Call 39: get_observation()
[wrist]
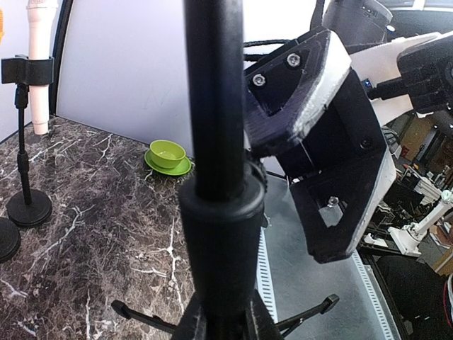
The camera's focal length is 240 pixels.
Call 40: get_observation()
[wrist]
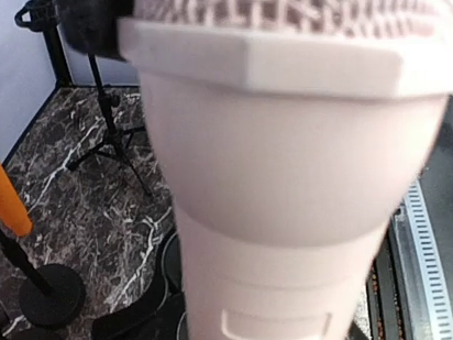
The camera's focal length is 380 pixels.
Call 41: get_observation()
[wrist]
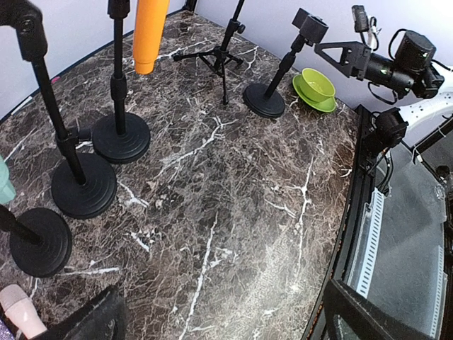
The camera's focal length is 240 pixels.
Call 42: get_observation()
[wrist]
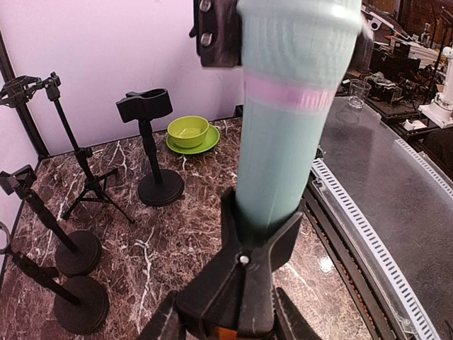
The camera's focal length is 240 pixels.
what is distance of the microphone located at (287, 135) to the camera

0.086 metres.

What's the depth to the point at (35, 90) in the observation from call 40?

0.854 metres.

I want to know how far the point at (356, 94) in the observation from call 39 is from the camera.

0.115 metres.

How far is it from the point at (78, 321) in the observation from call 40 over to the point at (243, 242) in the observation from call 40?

0.531 metres.

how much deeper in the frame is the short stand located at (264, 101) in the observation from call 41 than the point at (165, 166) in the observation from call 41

0.139 metres.

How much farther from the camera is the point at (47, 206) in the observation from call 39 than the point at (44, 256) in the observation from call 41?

0.160 metres.

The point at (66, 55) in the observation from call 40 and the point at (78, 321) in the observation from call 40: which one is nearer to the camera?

The point at (78, 321) in the observation from call 40.

